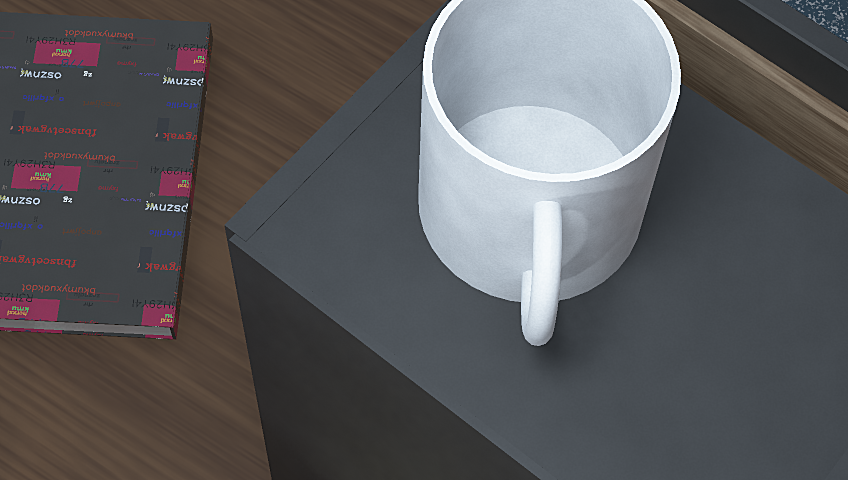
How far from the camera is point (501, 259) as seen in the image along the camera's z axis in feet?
2.040

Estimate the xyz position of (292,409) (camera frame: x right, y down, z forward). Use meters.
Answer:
(-0.061, 0.079, 0.782)

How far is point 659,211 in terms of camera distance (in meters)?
0.669

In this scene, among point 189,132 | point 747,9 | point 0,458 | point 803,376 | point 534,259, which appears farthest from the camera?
point 189,132

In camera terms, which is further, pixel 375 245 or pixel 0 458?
pixel 0 458

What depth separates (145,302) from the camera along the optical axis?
981mm

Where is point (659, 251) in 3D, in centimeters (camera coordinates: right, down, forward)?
(9.2, 0.5, 66.1)

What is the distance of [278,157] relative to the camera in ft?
3.437

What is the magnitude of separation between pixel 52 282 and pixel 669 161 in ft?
1.454

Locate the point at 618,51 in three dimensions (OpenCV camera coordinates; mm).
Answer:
(72, -70, 628)

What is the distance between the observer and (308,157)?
67.7 centimetres

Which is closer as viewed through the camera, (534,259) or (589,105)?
(534,259)

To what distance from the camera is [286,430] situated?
0.818 metres

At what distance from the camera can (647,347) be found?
25.30 inches

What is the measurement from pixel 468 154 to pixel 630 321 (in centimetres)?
11.8

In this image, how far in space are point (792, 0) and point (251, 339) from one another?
1.337 metres

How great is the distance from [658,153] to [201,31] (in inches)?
21.13

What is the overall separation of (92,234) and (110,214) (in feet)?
0.054

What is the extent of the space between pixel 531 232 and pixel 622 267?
0.073 metres

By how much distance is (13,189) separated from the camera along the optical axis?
1013mm

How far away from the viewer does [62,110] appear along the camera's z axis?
3.406ft

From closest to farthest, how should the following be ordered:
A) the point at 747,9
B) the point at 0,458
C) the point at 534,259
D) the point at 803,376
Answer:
the point at 534,259 < the point at 803,376 < the point at 747,9 < the point at 0,458

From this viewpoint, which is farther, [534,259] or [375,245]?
[375,245]
